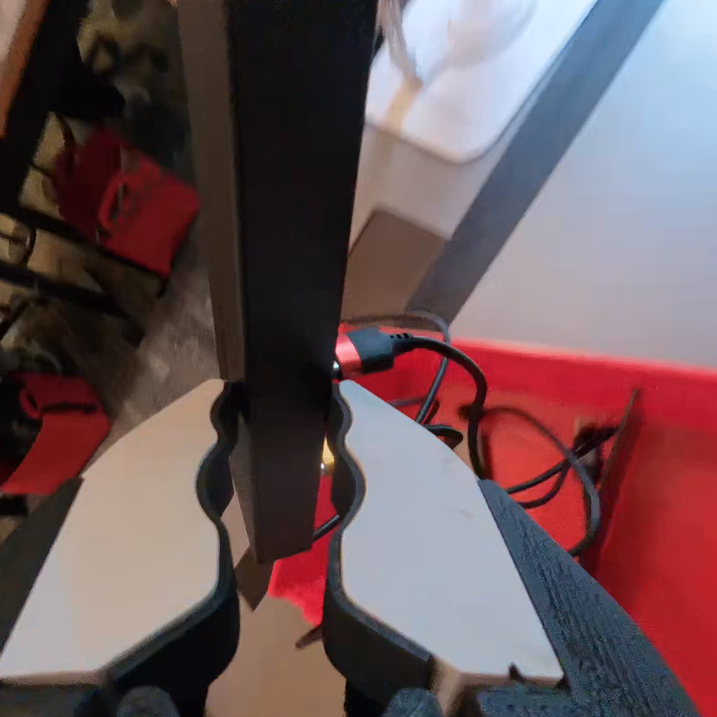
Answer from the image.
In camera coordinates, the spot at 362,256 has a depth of 529 mm.
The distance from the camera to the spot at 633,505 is 367 mm.
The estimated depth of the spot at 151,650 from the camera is 58 mm.
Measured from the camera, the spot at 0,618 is 58 mm away.
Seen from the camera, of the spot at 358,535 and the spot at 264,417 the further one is the spot at 264,417.
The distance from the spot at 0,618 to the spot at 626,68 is 510 mm.
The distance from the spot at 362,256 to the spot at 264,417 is 422 mm.
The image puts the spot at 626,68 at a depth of 444 mm.
